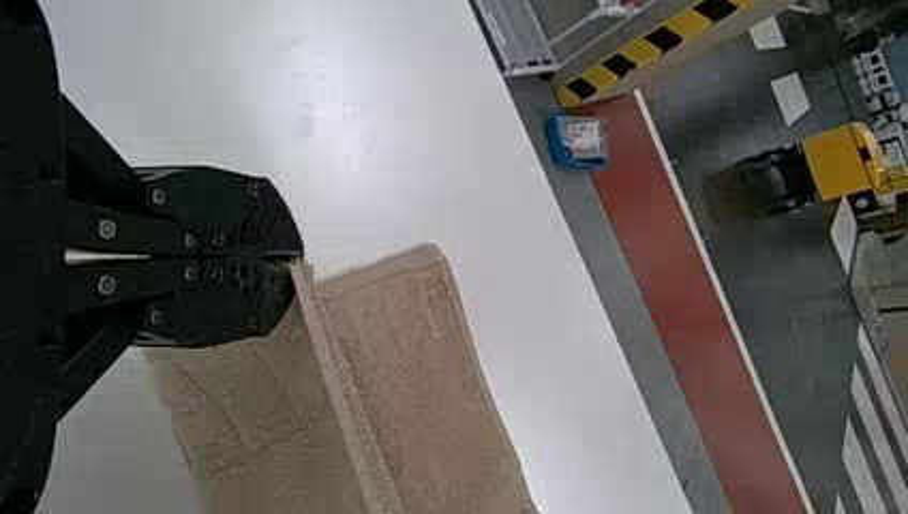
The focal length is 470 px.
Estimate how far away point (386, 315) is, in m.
0.321
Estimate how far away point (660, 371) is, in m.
2.100
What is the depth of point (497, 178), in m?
0.434
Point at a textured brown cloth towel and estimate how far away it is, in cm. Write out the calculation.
Pixel: (405, 437)
Endpoints: (194, 469), (478, 366)
Size in the image = √((478 − 194)² + (469 − 366)²) = 302 px
Actual size ≈ 19.6 cm
Depth = focal length × actual size / size in the image = 470 × 19.6 / 302 = 30.5 cm
